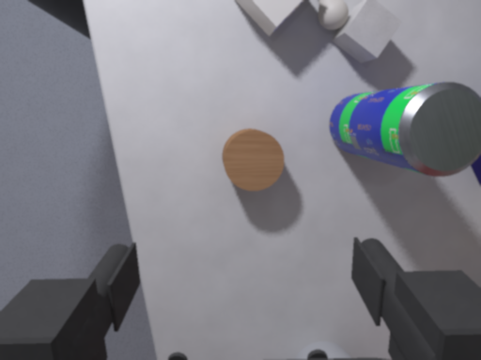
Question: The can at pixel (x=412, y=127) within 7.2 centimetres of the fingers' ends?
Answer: No.

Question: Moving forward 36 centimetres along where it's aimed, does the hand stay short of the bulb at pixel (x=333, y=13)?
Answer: No.

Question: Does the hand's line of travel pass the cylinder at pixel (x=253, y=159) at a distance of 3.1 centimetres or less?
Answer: Yes.

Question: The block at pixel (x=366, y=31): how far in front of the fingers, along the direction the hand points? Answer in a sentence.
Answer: The remaining forward travel before the fingers are even with the block at pixel (x=366, y=31) is 16.7 centimetres.

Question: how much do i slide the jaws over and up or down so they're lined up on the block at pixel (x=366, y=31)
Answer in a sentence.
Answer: To point right at the block at pixel (x=366, y=31), I need to shift 9.6 centimetres to the right and 10.7 centimetres up.

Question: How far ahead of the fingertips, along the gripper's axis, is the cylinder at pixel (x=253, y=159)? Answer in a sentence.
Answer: Measured along the approach axis, the fingertips are short of the cylinder at pixel (x=253, y=159) by 14.5 centimetres.

